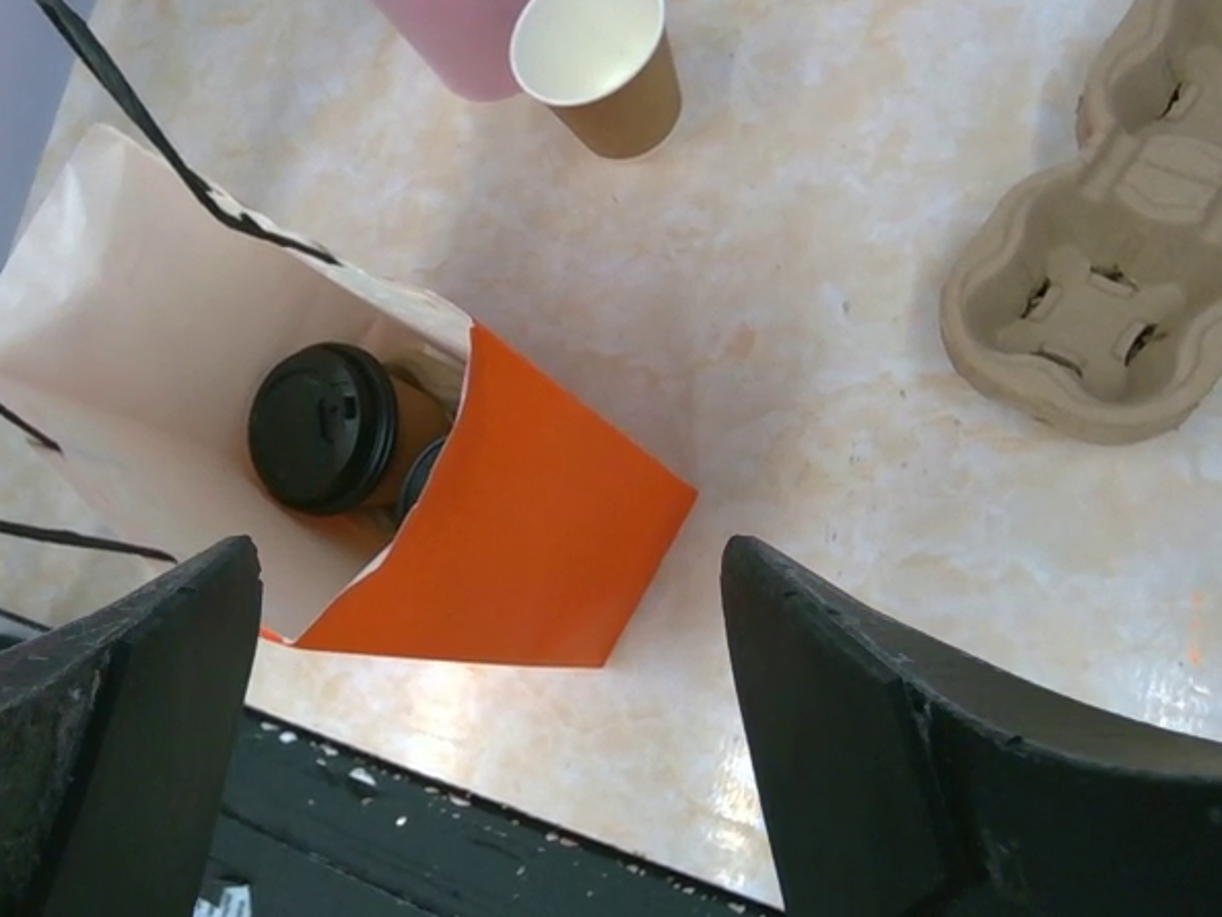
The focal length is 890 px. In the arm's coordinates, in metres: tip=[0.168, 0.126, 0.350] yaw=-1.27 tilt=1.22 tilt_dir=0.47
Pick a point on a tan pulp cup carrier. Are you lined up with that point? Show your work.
Tan pulp cup carrier: at (1111, 287)
Where the gripper would land if lowered straight down: (790, 663)
Gap right in the image ≈ 0.160 m
Gap up in the image ≈ 0.155 m
Image right, in the arm's axes = (cos(yaw), sin(yaw)) = (cos(-1.27), sin(-1.27)) = (0.296, -0.955)
Image up, in the arm's axes = (-sin(yaw), cos(yaw)) = (0.955, 0.296)
Move = gap right × image right + gap up × image up = 0.160 × (0.296, -0.955) + 0.155 × (0.955, 0.296) = (0.195, -0.107) m
Target = tip + move = (0.168, 0.126) + (0.195, -0.107) = (0.363, 0.019) m
Distance to move = √(0.195² + (-0.107)²) = 0.222 m
Lined up (within 0.02 m)? 0.222 ≥ 0.02, so no
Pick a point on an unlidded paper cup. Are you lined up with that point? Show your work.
Unlidded paper cup: at (594, 71)
Where the gripper would land if lowered straight down: (790, 663)
Gap right in the image ≈ -0.065 m
Gap up in the image ≈ 0.318 m
Image right, in the arm's axes = (cos(yaw), sin(yaw)) = (cos(-1.27), sin(-1.27)) = (0.296, -0.955)
Image up, in the arm's axes = (-sin(yaw), cos(yaw)) = (0.955, 0.296)
Move = gap right × image right + gap up × image up = -0.065 × (0.296, -0.955) + 0.318 × (0.955, 0.296) = (0.284, 0.156) m
Target = tip + move = (0.168, 0.126) + (0.284, 0.156) = (0.452, 0.282) m
Distance to move = √(0.284² + 0.156²) = 0.324 m
Lined up (within 0.02 m)? 0.324 ≥ 0.02, so no
